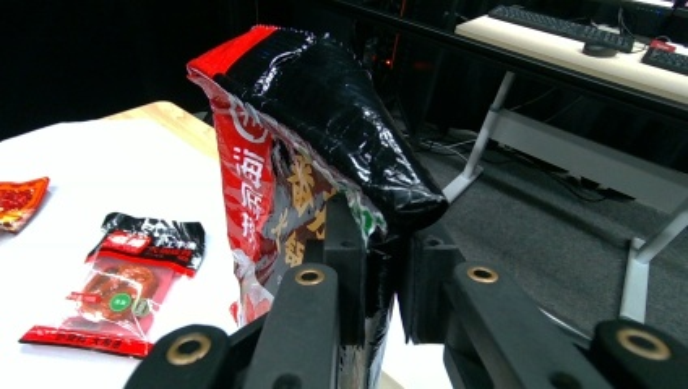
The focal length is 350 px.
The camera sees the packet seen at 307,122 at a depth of 3.7 in.
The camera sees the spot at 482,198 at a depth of 65.0 in.
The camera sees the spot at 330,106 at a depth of 3.7 in.
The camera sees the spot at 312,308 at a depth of 2.4 in.
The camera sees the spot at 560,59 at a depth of 35.7 in.
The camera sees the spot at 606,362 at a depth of 2.1 in.
